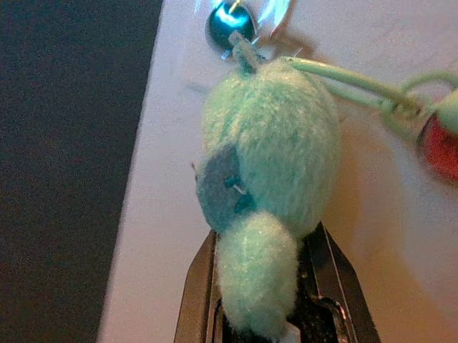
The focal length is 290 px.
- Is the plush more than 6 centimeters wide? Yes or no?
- no
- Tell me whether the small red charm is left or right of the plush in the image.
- right
